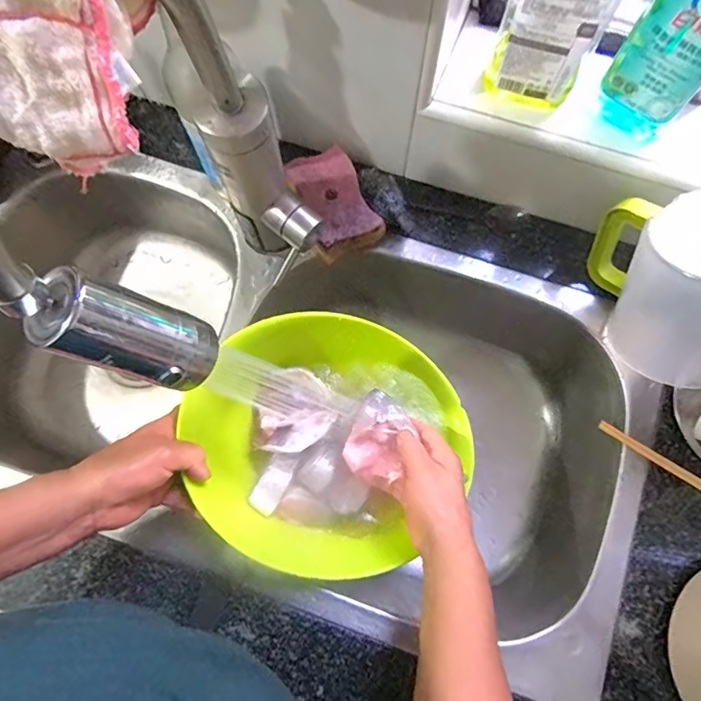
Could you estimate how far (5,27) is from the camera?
0.16 m

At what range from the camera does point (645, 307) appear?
455 mm

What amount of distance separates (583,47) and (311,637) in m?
0.56

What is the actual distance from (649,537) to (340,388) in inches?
13.38

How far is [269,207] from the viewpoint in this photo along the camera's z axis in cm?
44.6

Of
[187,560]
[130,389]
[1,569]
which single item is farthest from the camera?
[130,389]

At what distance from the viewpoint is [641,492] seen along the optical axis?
471 millimetres

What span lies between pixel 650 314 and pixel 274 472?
15.56 inches

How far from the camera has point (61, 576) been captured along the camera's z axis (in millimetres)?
455

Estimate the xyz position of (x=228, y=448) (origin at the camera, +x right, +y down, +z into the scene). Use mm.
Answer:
(-118, 95, 461)

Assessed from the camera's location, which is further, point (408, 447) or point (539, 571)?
point (539, 571)

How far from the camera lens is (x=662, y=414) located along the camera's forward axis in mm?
488

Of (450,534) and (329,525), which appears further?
(329,525)

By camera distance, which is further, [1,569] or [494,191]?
[494,191]

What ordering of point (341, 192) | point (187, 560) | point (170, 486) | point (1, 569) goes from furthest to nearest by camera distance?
point (341, 192) > point (187, 560) > point (170, 486) > point (1, 569)

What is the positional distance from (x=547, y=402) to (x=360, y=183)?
0.37 meters

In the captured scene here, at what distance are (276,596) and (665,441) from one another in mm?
419

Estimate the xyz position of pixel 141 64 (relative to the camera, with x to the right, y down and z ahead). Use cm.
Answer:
(-23.5, -32.1, 54.8)

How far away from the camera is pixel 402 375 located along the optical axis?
516mm

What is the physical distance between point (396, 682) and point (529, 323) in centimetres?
44.3

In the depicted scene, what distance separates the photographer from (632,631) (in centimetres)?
43.5

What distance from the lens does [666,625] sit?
43.1 cm

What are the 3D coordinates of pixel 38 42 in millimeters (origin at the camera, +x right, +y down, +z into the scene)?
(-102, -101, 161)
